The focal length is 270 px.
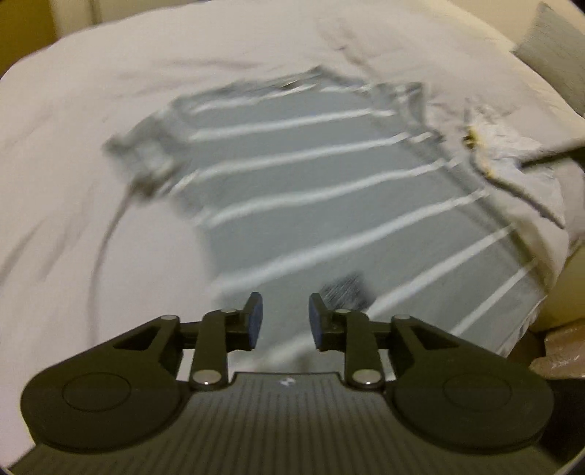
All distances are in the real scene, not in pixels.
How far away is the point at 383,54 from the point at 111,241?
0.709 meters

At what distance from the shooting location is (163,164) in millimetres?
327

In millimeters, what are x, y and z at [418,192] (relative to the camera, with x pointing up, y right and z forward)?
(74, 176, 355)

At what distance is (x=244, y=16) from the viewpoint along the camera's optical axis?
627 mm

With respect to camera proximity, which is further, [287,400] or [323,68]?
[323,68]

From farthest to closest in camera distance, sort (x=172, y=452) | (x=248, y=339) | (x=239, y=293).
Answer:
(x=239, y=293), (x=248, y=339), (x=172, y=452)

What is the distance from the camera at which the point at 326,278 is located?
273mm

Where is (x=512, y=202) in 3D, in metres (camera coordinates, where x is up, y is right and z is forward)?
(0.079, 0.411, 0.391)

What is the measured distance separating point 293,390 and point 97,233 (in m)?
0.315

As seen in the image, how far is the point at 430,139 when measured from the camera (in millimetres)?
432

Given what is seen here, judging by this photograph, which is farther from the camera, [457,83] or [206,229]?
[457,83]

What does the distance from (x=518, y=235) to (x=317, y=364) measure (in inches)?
15.56

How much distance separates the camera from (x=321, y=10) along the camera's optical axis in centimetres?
65.4

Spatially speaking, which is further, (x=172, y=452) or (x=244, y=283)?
(x=244, y=283)

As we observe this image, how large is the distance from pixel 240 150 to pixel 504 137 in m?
0.570

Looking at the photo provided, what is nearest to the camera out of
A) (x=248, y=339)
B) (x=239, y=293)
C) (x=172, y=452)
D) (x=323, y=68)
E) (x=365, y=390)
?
(x=172, y=452)

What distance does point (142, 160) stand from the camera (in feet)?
1.066

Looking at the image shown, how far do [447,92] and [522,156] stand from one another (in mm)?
231

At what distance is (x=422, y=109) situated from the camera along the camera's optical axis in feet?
1.560

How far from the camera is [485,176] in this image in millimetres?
408

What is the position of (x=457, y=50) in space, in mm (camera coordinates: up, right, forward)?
(613, 516, 584)

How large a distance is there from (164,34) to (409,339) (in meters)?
0.850

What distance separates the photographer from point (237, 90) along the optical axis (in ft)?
1.397
